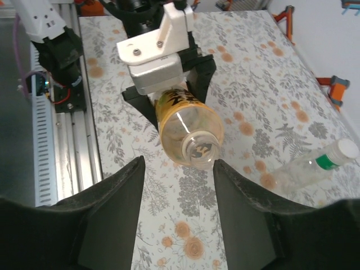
Tell me whether the jaws would still fall short of the yellow-orange bottle near 185,121 once pushed 100 mm along their axis.

No.

Distance between end-effector fingertips and the white cap near 343,149 (mm)? No need to be exact.

348

left/right distance from the fingertips to the yellow-orange bottle near 185,121
[mm] No need to be exact. Count right as positive.

+6

